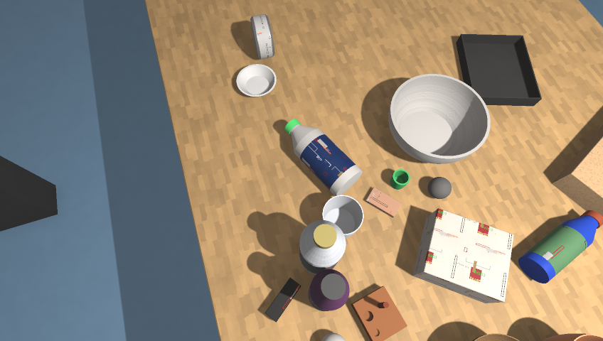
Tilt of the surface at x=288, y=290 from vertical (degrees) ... 90
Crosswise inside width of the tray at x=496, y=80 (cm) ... 13.0
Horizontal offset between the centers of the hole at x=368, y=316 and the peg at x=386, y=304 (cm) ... 2.5
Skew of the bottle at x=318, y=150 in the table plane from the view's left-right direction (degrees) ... 49
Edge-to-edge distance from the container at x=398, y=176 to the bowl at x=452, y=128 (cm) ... 2.8
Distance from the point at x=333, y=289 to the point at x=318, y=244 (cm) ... 5.7
